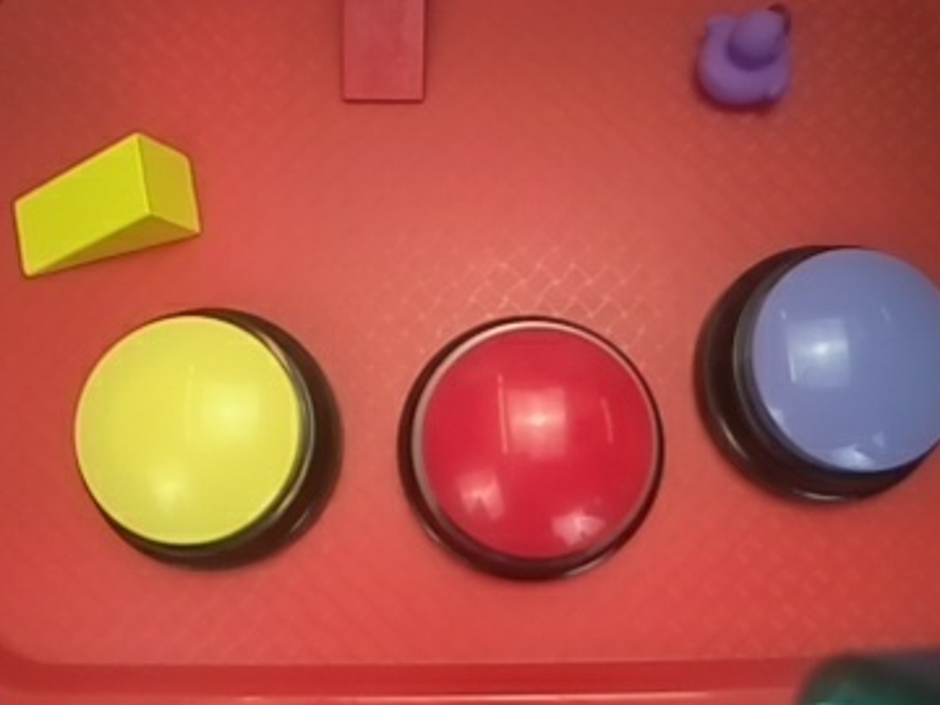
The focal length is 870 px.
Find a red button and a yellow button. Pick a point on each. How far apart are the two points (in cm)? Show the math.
Red button: pixel (531, 442), depth ~ 26.0 cm
Yellow button: pixel (191, 432), depth ~ 25.8 cm
Difference in the image plane ~ 10.2 cm
Depth difference = 26.0 - 25.8 = 0.2 cm
Straight-line distance = sqrt(difference in the image plane**2 + depth difference**2) = sqrt(10.2**2 + 0.2**2) = 10.2 cm
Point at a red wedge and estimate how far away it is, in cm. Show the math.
Location: (382, 9)
Edges: (343, 11), (424, 11)
Apparent size = 424 - 343 = 81 px
Actual size ~ 2.8 cm
Depth = focal length * actual size / apparent size = 870 * 2.8 / 81 = 30.1 cm
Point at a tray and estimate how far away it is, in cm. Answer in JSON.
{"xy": [471, 656], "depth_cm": 28.9}
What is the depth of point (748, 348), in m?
0.27
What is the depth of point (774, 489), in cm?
29.5
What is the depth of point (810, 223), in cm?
30.4
